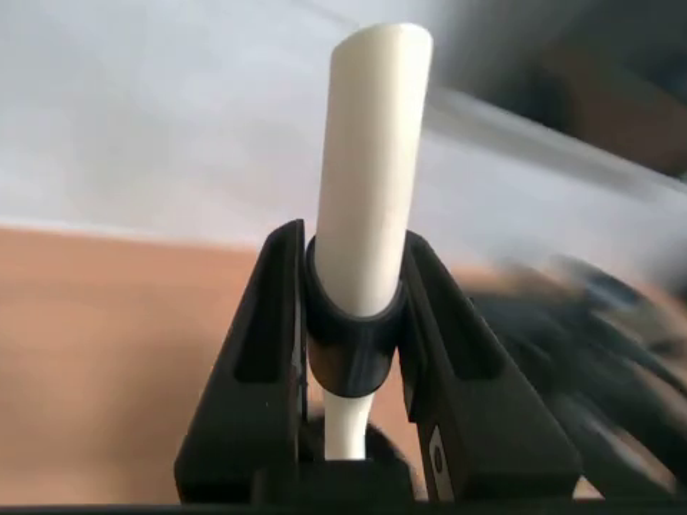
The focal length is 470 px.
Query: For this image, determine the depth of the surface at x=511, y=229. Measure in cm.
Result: About 117.2 centimetres from the camera.
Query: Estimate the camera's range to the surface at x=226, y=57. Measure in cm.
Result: 58.9 centimetres, roughly.
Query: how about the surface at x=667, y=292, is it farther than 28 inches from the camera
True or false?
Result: true
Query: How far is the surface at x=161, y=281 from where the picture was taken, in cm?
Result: 66.4 centimetres from the camera.
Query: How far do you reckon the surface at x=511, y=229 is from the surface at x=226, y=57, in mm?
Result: Close to 831 millimetres.
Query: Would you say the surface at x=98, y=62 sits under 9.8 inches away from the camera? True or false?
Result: false
